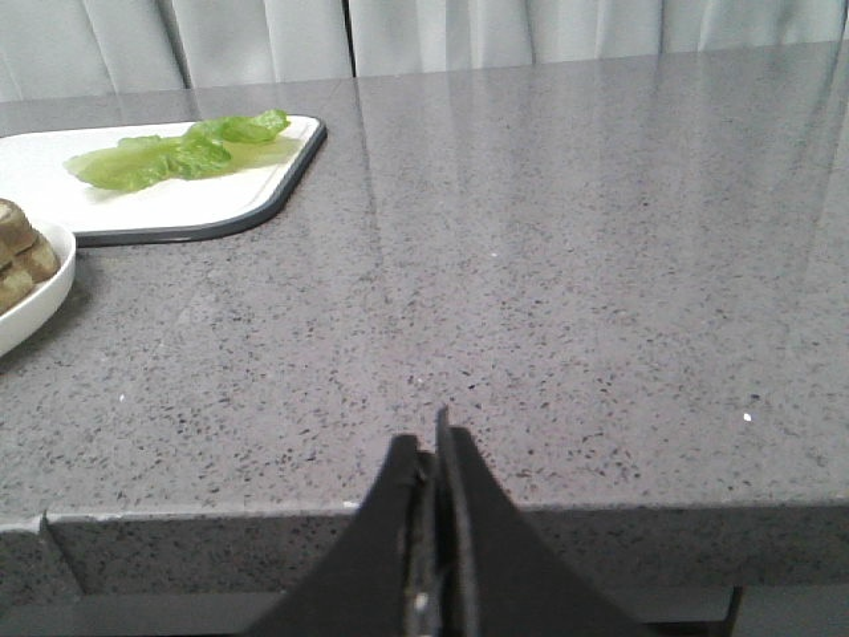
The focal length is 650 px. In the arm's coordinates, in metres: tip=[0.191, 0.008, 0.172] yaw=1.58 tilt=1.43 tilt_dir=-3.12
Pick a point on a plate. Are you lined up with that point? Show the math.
Plate: pixel (19, 324)
Going straight down, the gripper lands: below the image
Error right in the image ≈ -0.185 m
Error up in the image ≈ 0.159 m
Image right, in the arm's axes = (cos(yaw), sin(yaw)) = (cos(1.58), sin(1.58)) = (-0.009, 1.000)
Image up, in the arm's axes = (-sin(yaw), cos(yaw)) = (-1.000, -0.009)
Move = error right * image right + error up * image up = -0.185 * (-0.009, 1.000) + 0.159 * (-1.000, -0.009) = (-0.157, -0.186) m
Goal = tip + move = (0.191, 0.008) + (-0.157, -0.186) = (0.034, -0.178) m
Length of the move = sqrt((-0.157)^2 + (-0.186)^2) = 0.243 m
Lined up (within 0.02 m)? 0.243 >= 0.02, so no
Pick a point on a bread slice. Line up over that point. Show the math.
Bread slice: pixel (36, 259)
Going straight down, the gripper lands: below the image
Error right in the image ≈ -0.205 m
Error up in the image ≈ 0.216 m
Image right, in the arm's axes = (cos(yaw), sin(yaw)) = (cos(1.58), sin(1.58)) = (-0.009, 1.000)
Image up, in the arm's axes = (-sin(yaw), cos(yaw)) = (-1.000, -0.009)
Move = error right * image right + error up * image up = -0.205 * (-0.009, 1.000) + 0.216 * (-1.000, -0.009) = (-0.214, -0.207) m
Goal = tip + move = (0.191, 0.008) + (-0.214, -0.207) = (-0.023, -0.199) m
Length of the move = sqrt((-0.214)^2 + (-0.207)^2) = 0.298 m
Lined up already (within 0.02 m)? 0.298 >= 0.02, so no
